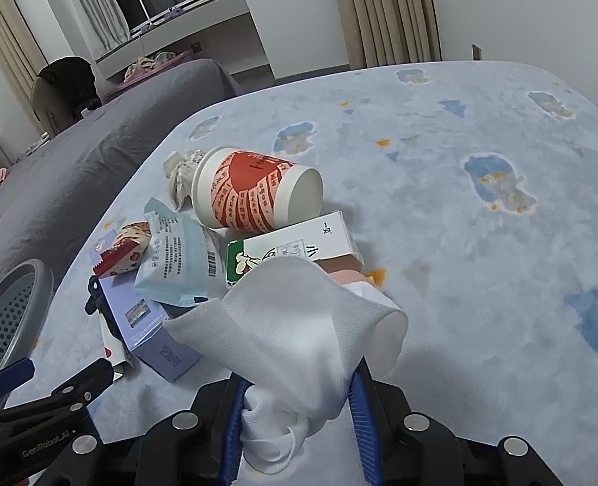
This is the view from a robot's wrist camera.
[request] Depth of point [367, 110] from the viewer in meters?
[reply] approximately 0.39 metres
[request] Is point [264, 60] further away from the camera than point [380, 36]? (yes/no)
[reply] yes
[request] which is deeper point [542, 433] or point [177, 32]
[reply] point [177, 32]
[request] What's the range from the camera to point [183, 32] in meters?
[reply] approximately 1.99 metres
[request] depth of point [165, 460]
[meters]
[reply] approximately 0.06 metres
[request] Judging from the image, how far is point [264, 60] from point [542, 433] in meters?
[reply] approximately 2.79 metres
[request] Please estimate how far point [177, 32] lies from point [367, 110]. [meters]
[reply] approximately 2.34 metres
